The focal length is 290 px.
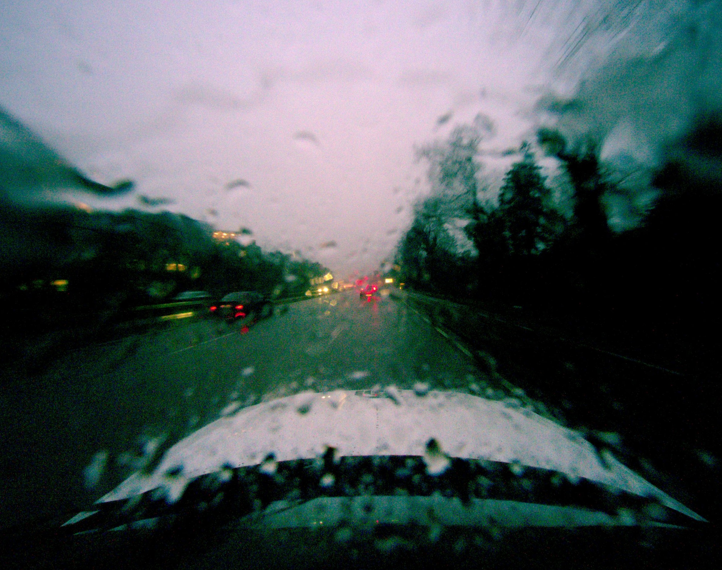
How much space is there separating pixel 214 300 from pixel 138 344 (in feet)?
14.2

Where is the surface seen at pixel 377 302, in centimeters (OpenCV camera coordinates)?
(162, 154, 2631)

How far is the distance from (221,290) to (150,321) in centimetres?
391

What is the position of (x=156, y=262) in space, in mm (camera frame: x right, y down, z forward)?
(-28045, -3065, 41056)

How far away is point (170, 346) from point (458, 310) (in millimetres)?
11923

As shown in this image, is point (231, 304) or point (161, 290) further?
point (161, 290)

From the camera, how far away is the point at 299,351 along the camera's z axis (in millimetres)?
6678

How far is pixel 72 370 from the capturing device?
6108mm

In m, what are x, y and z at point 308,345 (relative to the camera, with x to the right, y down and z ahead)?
(-1.25, 1.45, 7.14)

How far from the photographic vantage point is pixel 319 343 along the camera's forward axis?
7.52 meters

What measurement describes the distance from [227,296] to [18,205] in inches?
1029

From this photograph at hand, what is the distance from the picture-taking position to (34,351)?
8.16m

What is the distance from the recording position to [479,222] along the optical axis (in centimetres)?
3019

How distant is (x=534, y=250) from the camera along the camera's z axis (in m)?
34.3

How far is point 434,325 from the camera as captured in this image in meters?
10.2

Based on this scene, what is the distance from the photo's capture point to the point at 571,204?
2605cm

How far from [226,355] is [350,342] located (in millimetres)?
2865

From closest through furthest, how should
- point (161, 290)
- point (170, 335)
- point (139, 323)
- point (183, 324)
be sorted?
point (170, 335)
point (183, 324)
point (139, 323)
point (161, 290)

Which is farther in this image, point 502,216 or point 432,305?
point 502,216

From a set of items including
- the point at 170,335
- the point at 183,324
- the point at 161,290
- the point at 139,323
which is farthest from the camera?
the point at 161,290

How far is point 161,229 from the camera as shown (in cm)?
3960

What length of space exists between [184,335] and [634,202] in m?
19.6

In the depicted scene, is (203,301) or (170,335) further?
(203,301)
